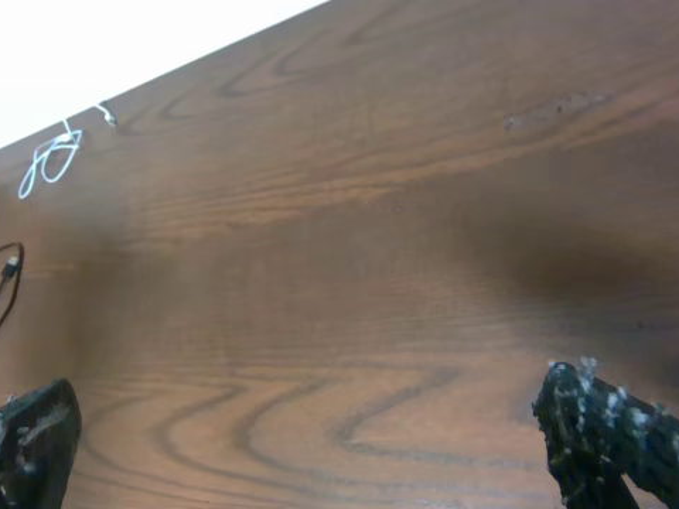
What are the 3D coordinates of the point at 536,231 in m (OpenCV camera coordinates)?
(0.157, -0.019, 0.385)

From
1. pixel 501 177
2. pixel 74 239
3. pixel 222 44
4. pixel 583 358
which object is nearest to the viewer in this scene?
pixel 583 358

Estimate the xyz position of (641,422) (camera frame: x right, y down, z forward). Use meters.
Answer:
(0.045, 0.025, 0.073)

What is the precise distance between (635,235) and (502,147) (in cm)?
13.0

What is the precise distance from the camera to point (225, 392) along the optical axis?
1.400 ft

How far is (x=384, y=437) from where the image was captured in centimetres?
35.8

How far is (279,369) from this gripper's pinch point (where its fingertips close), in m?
0.332

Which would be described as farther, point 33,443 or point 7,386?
point 7,386

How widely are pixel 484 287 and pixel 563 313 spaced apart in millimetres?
58

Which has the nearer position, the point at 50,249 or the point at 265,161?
the point at 265,161

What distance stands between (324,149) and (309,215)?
0.085m

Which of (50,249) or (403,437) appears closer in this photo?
(403,437)

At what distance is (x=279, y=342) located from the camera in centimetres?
42.8

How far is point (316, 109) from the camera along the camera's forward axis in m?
0.547

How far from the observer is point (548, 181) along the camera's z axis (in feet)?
1.311

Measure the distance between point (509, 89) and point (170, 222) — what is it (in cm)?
40.9

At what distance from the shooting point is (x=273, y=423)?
39.6cm

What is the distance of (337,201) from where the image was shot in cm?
47.5

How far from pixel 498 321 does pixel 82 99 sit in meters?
0.783

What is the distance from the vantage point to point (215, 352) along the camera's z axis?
0.450 metres

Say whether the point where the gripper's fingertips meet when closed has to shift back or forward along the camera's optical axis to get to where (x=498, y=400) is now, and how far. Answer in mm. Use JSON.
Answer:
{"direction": "forward", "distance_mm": 246}

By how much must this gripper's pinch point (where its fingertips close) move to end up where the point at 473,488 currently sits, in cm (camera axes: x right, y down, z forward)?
(10.0, 12.6, 22.8)

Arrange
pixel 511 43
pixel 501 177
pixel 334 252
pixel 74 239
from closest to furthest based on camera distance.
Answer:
pixel 501 177, pixel 334 252, pixel 511 43, pixel 74 239

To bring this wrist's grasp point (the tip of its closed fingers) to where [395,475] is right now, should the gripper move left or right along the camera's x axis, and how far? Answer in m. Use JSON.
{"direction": "right", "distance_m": 0.050}

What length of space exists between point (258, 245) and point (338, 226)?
0.306ft

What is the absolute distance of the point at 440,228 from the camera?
418 millimetres

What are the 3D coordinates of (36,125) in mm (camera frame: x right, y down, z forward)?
(-584, -250, 825)
